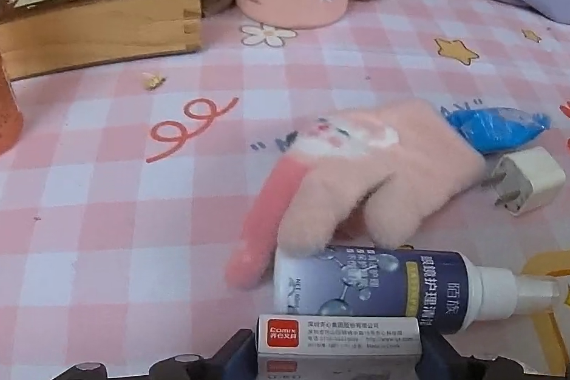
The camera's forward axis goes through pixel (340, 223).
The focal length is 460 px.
Determine the 3D coordinates of the pink fuzzy glove in the camera frame, defined as x right, y down, z forward, and express them in centimetres.
=> (0.9, -1.9, 17.3)
xyz of the small white plug relative to the camera, in centimetres, axes x right, y down, z forward.
=> (9.4, -2.4, 21.0)
Hey, could you tell me where the blue packet sits relative to the gripper camera? Give me x, y, z in centimetres, with the axes defined as x right, y down, z forward.
=> (8.2, -5.2, 22.0)
How is the dark-blue spray bottle positioned relative to the camera? Give its x, y, z in centimetres, where the axes are x right, y down, z forward.
=> (2.0, 2.0, 15.4)
